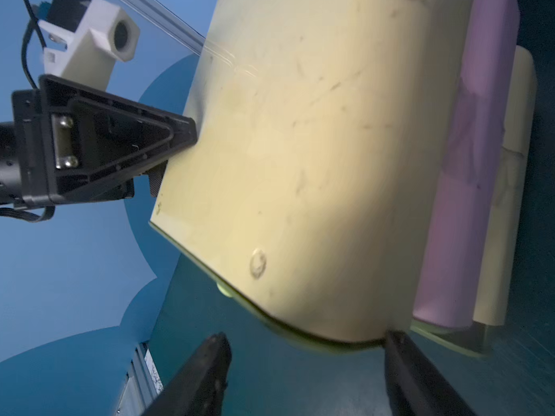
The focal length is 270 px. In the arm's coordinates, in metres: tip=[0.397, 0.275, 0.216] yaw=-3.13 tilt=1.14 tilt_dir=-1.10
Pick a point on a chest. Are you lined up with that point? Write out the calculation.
Chest: pixel (306, 161)
Spot straight below the gripper: (464, 364)
Error right in the image ≈ 0.015 m (as if seen from straight overhead; perspective puts the point's pixel left of the landing spot)
Error up in the image ≈ 0.065 m
Image right, in the arm's axes = (cos(yaw), sin(yaw)) = (cos(-3.13), sin(-3.13)) = (-1.000, -0.012)
Image up, in the arm's axes = (-sin(yaw), cos(yaw)) = (0.012, -1.000)
Move = error right · image right + error up · image up = 0.015 · (-1.000, -0.012) + 0.065 · (0.012, -1.000) = (-0.014, -0.065) m
Goal = tip + move = (0.397, 0.275) + (-0.014, -0.065) = (0.383, 0.210) m
Distance to move = √((-0.014)² + (-0.065)²) = 0.066 m
Lined up (within 0.02 m)? 0.066 ≥ 0.02, so no
